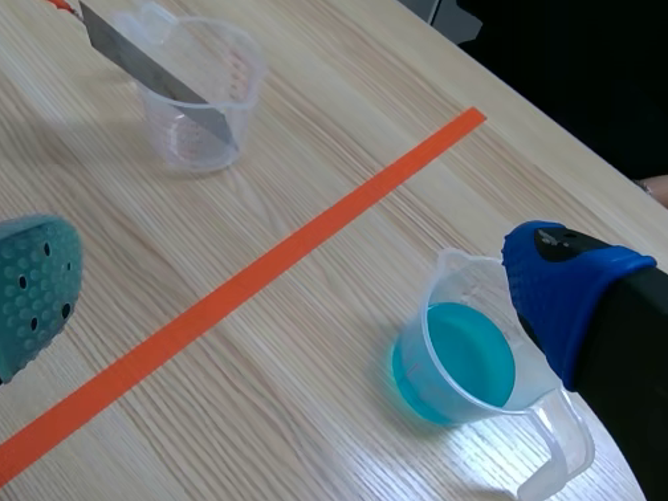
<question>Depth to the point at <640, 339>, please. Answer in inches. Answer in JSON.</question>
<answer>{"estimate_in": 3.1}</answer>
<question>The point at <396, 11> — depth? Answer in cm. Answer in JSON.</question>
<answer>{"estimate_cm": 57.4}</answer>
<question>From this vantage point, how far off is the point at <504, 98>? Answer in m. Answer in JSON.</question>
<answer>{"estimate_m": 0.535}</answer>
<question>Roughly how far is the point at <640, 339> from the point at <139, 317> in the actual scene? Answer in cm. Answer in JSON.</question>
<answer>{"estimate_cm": 32.2}</answer>
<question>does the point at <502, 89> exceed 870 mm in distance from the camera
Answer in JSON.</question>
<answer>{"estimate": false}</answer>
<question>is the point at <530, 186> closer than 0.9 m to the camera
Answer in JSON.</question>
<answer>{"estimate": true}</answer>
